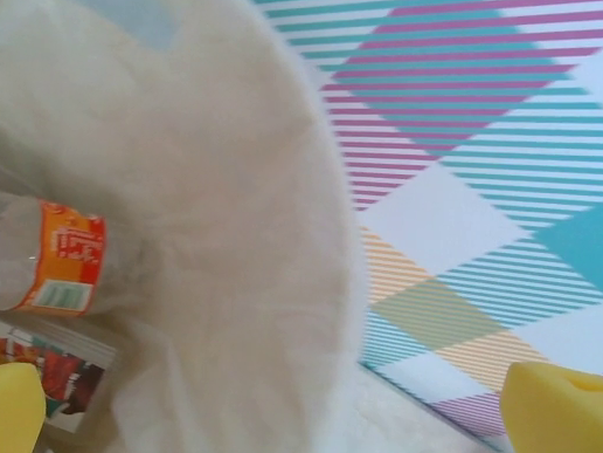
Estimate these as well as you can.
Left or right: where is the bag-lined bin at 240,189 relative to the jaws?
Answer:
left
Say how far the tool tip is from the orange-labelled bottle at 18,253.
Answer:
18.6cm
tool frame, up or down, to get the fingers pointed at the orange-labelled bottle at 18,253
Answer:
down
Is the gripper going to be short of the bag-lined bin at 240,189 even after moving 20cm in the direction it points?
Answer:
no
